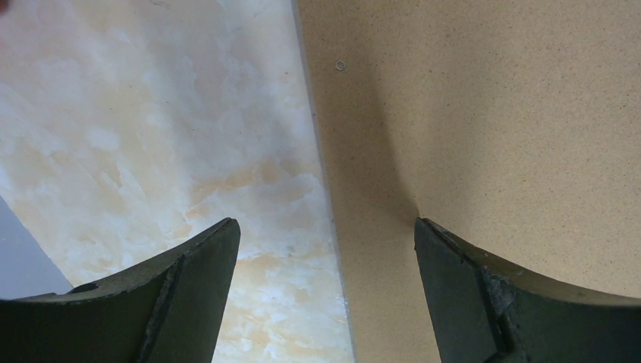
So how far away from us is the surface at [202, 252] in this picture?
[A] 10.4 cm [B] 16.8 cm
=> A
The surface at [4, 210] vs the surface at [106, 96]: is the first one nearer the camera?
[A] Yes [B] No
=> B
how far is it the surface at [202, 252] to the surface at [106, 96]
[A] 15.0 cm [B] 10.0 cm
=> B
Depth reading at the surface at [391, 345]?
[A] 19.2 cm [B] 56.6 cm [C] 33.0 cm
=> A
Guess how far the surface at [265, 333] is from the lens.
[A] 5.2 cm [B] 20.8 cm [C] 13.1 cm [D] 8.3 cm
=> B
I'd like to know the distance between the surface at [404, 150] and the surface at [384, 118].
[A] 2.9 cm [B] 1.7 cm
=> B
